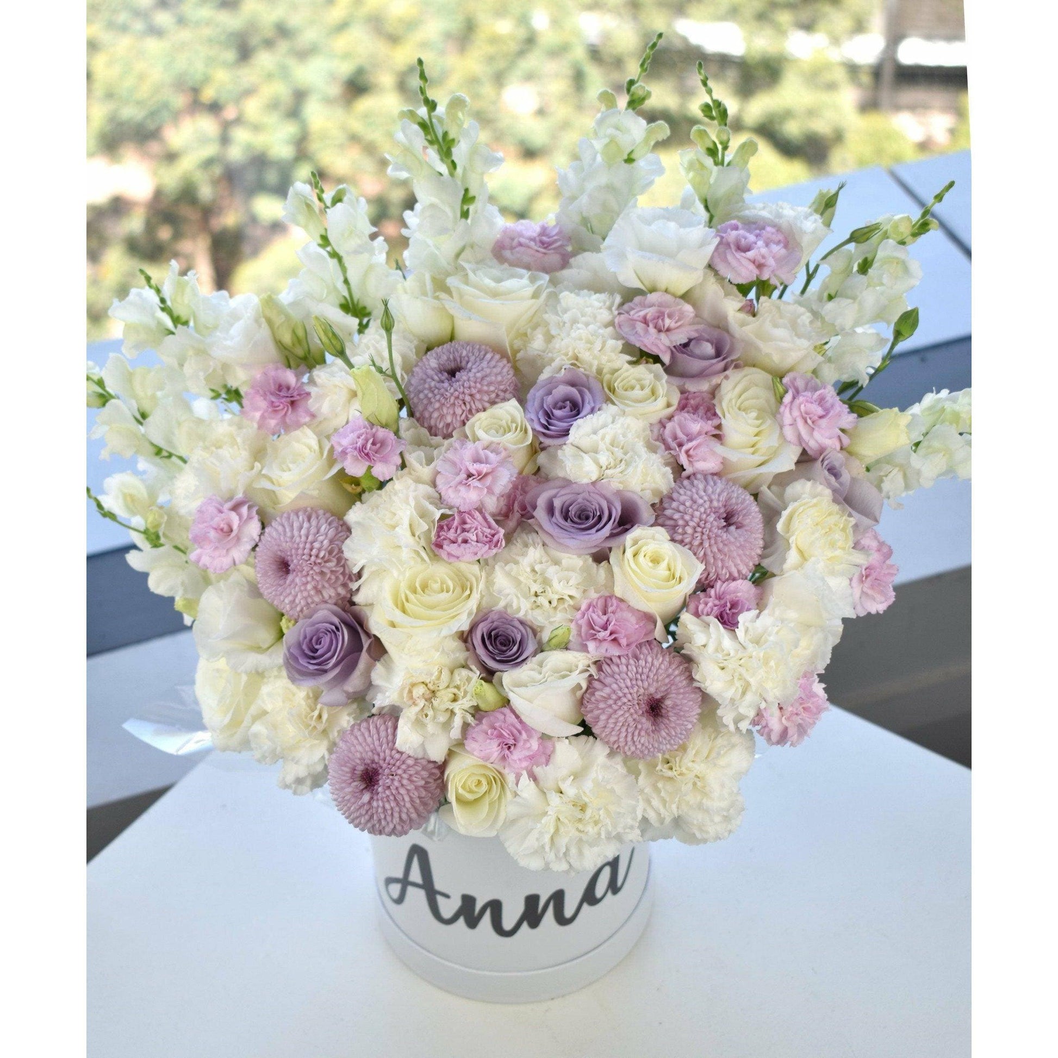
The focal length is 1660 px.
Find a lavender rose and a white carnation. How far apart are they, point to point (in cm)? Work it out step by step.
Lavender rose: pixel (585, 514), depth: about 87.7 cm
White carnation: pixel (572, 809), depth: about 88.1 cm
Difference in the image plane: about 15.7 cm
Depth difference = 88.1 - 87.7 = 0.4 cm
Distance = sqrt(difference in the image plane^2 + depth difference^2) = sqrt(15.7^2 + 0.4^2) = 15.7 cm
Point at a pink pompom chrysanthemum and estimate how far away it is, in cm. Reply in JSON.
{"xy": [382, 780], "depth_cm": 88.3}
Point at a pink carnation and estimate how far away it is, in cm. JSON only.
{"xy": [656, 323], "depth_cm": 91.3}
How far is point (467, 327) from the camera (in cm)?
92.2
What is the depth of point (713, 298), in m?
0.94
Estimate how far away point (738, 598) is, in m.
0.89
